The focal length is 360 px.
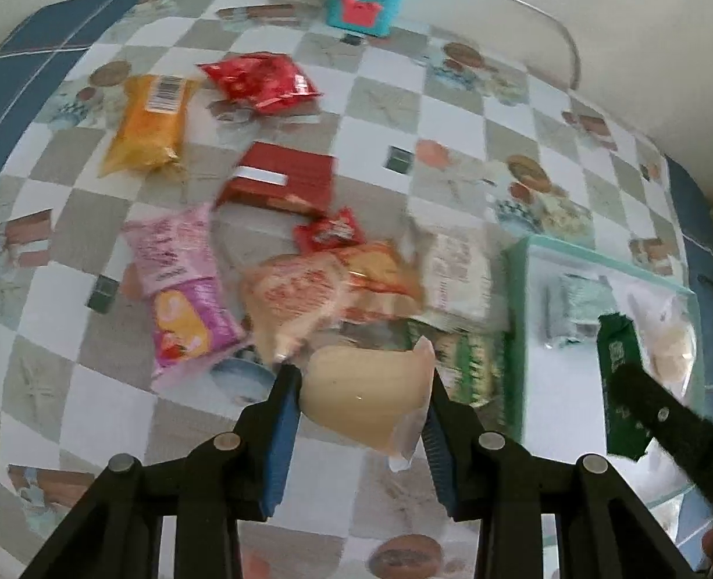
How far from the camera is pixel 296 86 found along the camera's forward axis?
244 millimetres

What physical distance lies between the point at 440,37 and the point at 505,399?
393 millimetres

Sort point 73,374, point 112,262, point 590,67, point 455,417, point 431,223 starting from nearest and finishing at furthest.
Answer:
point 455,417
point 73,374
point 112,262
point 431,223
point 590,67

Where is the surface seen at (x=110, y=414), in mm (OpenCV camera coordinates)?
(-153, 78, 174)

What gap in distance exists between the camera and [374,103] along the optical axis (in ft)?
0.927

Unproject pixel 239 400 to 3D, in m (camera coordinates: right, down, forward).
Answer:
(-0.069, 0.065, 0.196)

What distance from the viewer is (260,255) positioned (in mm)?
225

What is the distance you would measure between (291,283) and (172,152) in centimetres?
13.0

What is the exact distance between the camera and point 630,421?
0.116 meters

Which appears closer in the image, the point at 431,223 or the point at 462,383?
the point at 462,383

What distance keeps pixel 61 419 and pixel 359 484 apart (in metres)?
0.200

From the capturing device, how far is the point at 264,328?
7.43 inches

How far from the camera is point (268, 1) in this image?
310 millimetres

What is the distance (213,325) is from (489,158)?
0.863 ft

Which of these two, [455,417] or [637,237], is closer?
[455,417]

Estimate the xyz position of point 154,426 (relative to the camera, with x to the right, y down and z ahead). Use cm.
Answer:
(-12.1, 8.3, 17.9)

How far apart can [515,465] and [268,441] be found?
0.185 feet

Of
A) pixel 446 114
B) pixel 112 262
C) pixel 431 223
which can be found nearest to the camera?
pixel 112 262

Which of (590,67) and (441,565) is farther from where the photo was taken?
(590,67)

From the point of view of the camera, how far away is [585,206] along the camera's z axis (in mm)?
302

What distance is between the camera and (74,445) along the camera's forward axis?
16.0cm

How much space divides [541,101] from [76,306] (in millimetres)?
497

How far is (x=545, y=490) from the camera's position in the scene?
6.3 centimetres
